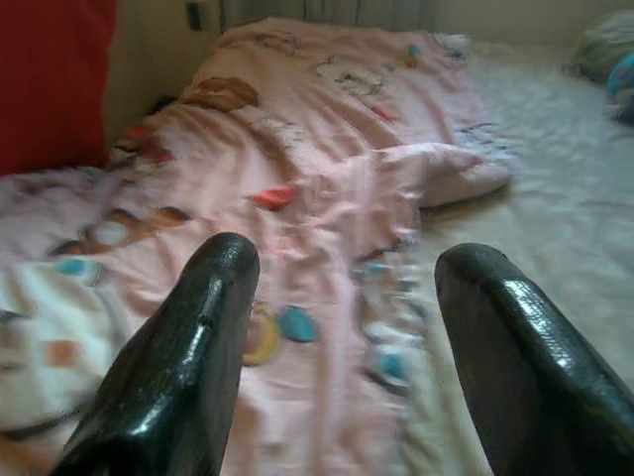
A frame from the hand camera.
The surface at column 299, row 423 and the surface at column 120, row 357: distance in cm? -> 33.6
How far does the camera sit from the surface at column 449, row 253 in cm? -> 10.1
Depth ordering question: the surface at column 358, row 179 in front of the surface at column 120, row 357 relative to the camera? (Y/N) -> N
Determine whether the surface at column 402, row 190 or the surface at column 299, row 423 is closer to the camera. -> surface at column 299, row 423
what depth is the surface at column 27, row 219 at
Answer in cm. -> 48.3
